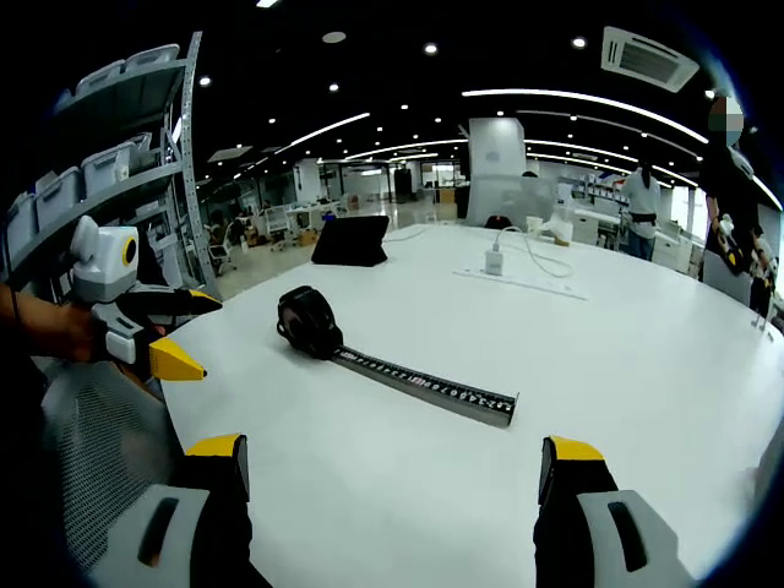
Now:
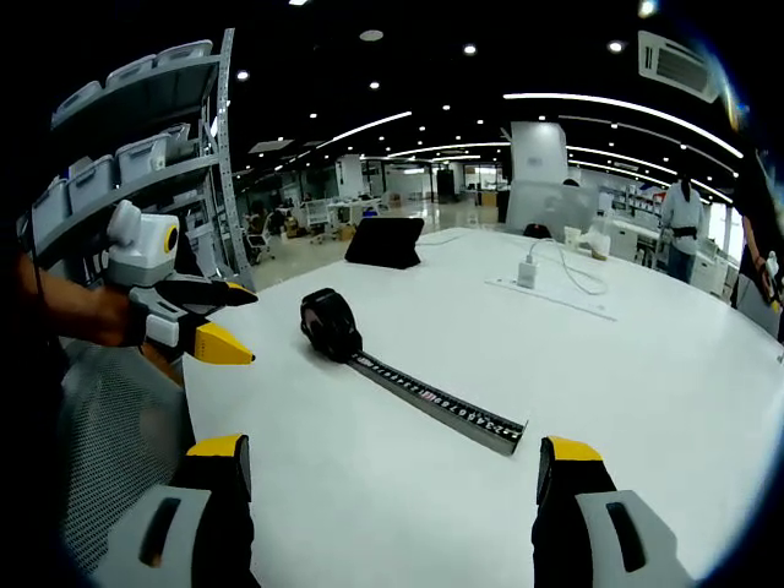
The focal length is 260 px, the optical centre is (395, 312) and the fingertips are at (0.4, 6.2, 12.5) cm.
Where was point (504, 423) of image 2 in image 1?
[496, 397]
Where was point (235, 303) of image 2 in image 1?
[199, 311]
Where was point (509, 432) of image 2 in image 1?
[502, 405]
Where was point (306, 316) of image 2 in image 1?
[285, 315]
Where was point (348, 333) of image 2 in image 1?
[328, 329]
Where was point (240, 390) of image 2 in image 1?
[217, 395]
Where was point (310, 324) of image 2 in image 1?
[289, 322]
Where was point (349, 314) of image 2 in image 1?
[328, 310]
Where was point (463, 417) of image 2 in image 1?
[455, 397]
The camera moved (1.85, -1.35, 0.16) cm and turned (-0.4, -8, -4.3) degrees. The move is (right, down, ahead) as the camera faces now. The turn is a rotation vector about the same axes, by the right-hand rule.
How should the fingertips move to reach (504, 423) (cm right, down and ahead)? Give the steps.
Same point in image 1: (496, 397)
Lens distortion: too large to triangulate
Estimated depth: about 20.7 cm
Right of the camera: about 9.9 cm
Down from the camera: about 10.1 cm
From the fingertips = (right, down, depth) - fingertips = (9.9, 10.1, 20.7) - (0.4, 6.2, 12.5) = (9.5, 3.9, 8.2) cm
Between the fingers? no
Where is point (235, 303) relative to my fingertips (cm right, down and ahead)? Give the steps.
Same point in image 1: (199, 311)
Lens distortion: too large to triangulate
Estimated depth: about 26.4 cm
Right of the camera: about -18.7 cm
Down from the camera: about -1.1 cm
From the fingertips = (right, down, depth) - fingertips = (-18.7, -1.1, 26.4) - (0.4, 6.2, 12.5) = (-19.1, -7.3, 13.9) cm
Between the fingers? no
